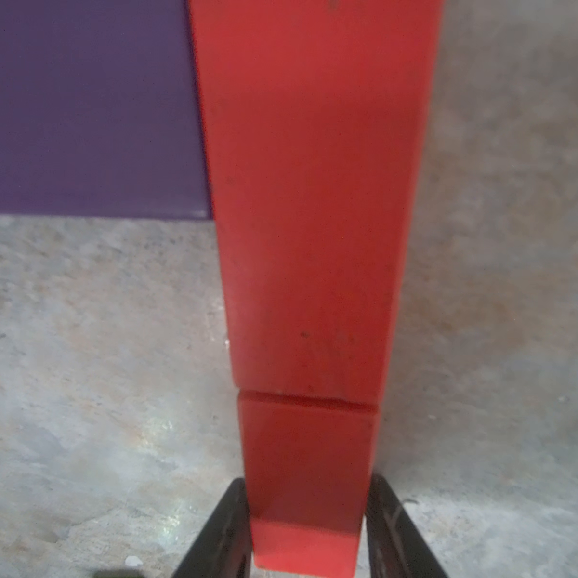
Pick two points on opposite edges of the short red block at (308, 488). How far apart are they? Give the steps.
True span ≈ 2.9 cm
Edges: (246, 479), (366, 497)
Apparent span = √((366 − 246)² + (497 − 479)²) = 121 px
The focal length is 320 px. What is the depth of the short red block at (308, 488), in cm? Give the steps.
Depth = focal length × true span / apparent span = 320 × 2.9 / 121 = 7.7 cm
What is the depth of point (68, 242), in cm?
7.3
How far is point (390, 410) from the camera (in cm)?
8.4
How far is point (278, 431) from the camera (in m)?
0.070
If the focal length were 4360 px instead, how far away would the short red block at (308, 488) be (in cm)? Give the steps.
Depth = focal length × true span / apparent span = 4360 × 2.9 / 121 = 104.5 cm
